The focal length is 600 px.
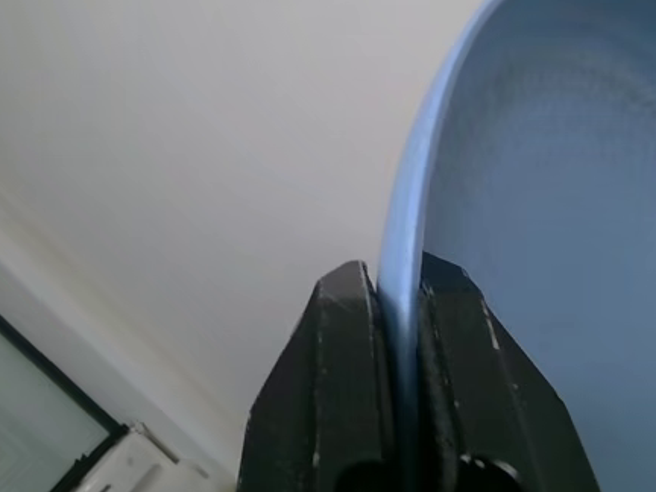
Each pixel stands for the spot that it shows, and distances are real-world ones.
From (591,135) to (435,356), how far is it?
114mm

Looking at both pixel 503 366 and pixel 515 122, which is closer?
pixel 503 366

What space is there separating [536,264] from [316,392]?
0.285ft

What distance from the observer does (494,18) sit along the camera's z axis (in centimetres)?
11.9

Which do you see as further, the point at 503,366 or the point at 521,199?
the point at 521,199

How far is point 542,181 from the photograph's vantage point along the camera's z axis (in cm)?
14.3

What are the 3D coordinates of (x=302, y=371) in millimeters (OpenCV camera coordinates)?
(-3, 14, 68)

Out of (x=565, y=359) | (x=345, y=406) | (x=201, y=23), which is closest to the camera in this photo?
(x=345, y=406)

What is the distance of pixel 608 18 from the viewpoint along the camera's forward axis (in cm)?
16.0

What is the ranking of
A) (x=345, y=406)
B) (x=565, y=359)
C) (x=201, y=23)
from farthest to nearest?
(x=201, y=23) > (x=565, y=359) > (x=345, y=406)

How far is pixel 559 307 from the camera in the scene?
5.42 inches

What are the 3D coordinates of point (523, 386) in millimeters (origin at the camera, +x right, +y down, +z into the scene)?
(22, 16, 67)

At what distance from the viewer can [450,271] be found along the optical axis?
0.081 meters

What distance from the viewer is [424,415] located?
69 mm

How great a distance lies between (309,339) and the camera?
7.2cm

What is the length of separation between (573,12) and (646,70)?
0.154 feet

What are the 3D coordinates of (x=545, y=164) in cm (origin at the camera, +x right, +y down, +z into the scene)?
(5.3, -2.0, 14.4)

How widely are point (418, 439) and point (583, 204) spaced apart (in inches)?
4.08

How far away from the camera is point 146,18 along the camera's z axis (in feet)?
2.853

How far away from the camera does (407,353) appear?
2.95 inches

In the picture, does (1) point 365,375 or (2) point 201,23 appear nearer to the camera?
(1) point 365,375
